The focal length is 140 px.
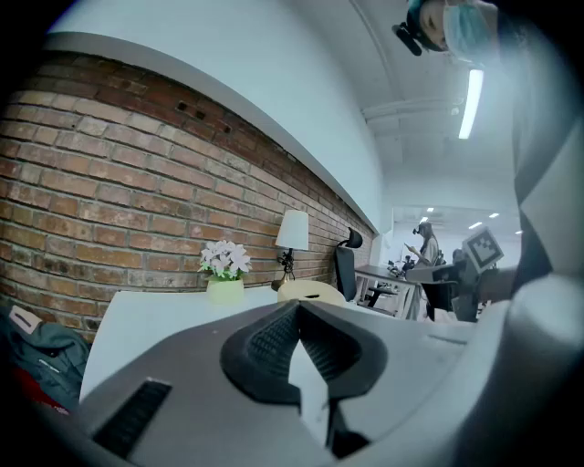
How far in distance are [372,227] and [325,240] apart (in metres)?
1.55

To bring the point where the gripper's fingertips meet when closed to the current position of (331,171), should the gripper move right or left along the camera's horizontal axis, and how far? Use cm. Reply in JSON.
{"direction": "right", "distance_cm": 22.9}

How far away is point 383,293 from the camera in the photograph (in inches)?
47.04

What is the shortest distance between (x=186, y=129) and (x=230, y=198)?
0.998 feet

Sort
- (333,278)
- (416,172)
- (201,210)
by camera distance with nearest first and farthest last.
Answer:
(201,210), (333,278), (416,172)

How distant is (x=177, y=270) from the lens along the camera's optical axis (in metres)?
0.38

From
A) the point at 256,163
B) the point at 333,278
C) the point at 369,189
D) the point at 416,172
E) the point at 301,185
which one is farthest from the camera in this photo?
the point at 416,172

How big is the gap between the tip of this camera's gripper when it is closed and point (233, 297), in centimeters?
41.0

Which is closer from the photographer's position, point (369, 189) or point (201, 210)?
point (201, 210)

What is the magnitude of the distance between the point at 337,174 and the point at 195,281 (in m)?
0.97

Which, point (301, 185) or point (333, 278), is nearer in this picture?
point (301, 185)

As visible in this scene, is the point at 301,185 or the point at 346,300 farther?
the point at 346,300

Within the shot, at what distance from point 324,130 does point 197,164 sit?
2.351 feet

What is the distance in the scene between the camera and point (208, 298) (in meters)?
0.40

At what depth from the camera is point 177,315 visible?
27.0 centimetres

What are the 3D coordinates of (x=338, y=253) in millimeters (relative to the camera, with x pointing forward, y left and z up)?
(1063, -361, -163)

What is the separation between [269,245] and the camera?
0.67 m

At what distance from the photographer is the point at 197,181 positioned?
406 mm

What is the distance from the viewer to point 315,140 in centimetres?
65.2

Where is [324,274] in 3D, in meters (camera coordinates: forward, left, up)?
(1.141, -0.263, -0.356)

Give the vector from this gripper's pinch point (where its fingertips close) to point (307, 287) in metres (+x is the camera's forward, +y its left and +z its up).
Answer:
(0.323, -0.039, -0.128)

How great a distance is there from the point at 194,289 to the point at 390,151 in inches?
137.78

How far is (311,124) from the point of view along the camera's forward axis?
0.61 meters

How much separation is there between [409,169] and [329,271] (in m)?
3.02

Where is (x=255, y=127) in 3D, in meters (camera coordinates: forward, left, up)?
(0.541, 0.177, 0.495)

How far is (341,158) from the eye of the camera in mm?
911

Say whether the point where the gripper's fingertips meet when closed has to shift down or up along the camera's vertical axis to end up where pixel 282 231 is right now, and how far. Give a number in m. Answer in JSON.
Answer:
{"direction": "up", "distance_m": 0.060}
